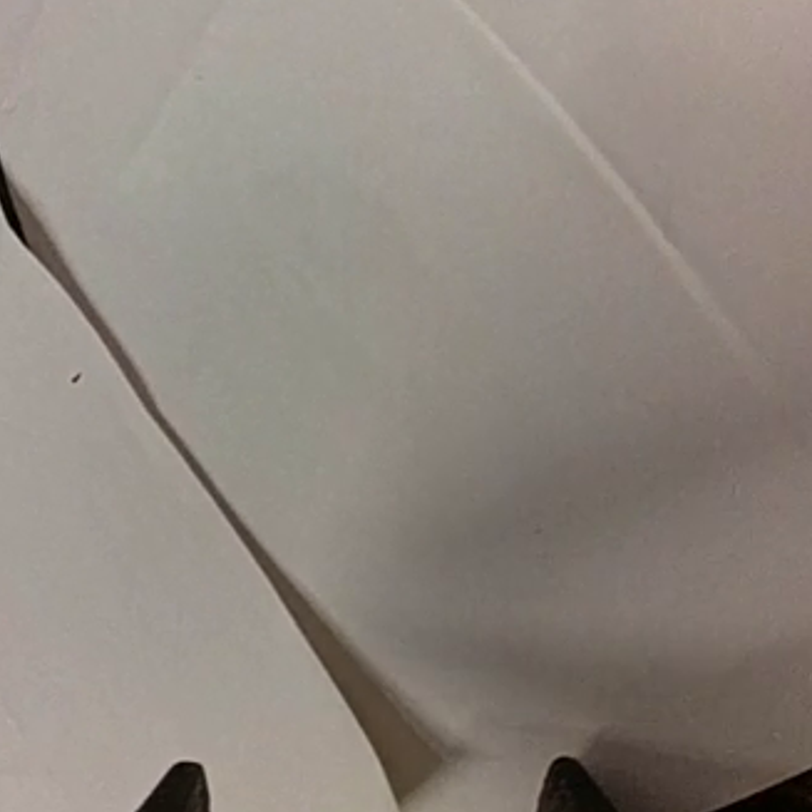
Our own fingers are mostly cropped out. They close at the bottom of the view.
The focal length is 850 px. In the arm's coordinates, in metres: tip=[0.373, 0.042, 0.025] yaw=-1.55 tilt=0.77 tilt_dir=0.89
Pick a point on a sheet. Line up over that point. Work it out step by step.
Sheet: at (60, 627)
Going straight down, the gripper lands at: (441, 758)
Gap right in the picture: about -0.091 m
Gap up in the picture: about 0.001 m
Picture right, in the arm's axes = (cos(yaw), sin(yaw)) = (cos(-1.55), sin(-1.55)) = (0.021, -1.000)
Picture up, in the arm's axes = (-sin(yaw), cos(yaw)) = (1.000, 0.021)
Move = gap right * picture right + gap up * picture up = -0.091 * (0.021, -1.000) + 0.001 * (1.000, 0.021) = (-0.001, 0.091) m
New position = tip + move = (0.373, 0.042) + (-0.001, 0.091) = (0.372, 0.133) m
Length of the move = sqrt((-0.001)^2 + 0.091^2) = 0.091 m
Lined up before the move (within 0.02 m)? 0.091 >= 0.02, so no
